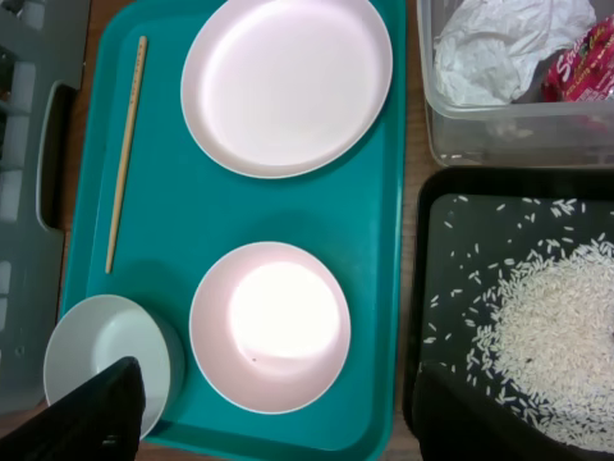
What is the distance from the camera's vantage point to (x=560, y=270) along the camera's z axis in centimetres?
30.3

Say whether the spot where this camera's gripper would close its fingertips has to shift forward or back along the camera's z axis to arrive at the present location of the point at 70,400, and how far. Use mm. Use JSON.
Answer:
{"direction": "back", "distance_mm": 27}

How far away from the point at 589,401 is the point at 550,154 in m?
0.166

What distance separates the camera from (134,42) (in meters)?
0.415

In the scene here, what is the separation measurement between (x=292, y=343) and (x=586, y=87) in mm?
282

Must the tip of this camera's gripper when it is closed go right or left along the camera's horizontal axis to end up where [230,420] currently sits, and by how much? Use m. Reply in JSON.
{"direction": "left", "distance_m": 0.056}

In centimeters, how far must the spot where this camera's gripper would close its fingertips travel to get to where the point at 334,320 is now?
23.1

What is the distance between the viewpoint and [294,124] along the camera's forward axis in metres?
0.358

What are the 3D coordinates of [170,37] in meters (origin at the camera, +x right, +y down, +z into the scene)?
(-0.138, -0.194, 0.407)

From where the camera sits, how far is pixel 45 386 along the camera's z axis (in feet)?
1.059

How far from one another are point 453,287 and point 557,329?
0.071 metres

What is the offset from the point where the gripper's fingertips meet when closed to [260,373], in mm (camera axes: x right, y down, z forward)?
(-30, 78, 231)

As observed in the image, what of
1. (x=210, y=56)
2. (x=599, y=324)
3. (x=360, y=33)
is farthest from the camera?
(x=210, y=56)

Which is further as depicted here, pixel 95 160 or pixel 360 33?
pixel 95 160

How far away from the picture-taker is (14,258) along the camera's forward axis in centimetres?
35.0

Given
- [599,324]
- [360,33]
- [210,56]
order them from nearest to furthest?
[599,324] → [360,33] → [210,56]

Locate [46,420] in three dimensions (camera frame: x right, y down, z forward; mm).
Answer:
(-40, 30, 61)

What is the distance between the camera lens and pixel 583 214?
0.306 meters

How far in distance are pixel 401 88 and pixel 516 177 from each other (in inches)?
4.33

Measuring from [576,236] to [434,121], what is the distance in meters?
0.128

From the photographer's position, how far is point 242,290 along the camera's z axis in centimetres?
33.6

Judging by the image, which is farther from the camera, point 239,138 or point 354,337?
point 239,138

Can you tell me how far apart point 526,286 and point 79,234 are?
0.385 meters

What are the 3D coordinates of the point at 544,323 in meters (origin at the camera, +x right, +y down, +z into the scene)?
(0.164, 0.064, 0.299)

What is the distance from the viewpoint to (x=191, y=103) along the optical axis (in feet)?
1.210

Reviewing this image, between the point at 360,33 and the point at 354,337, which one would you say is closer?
the point at 354,337

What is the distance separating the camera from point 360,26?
0.352 metres
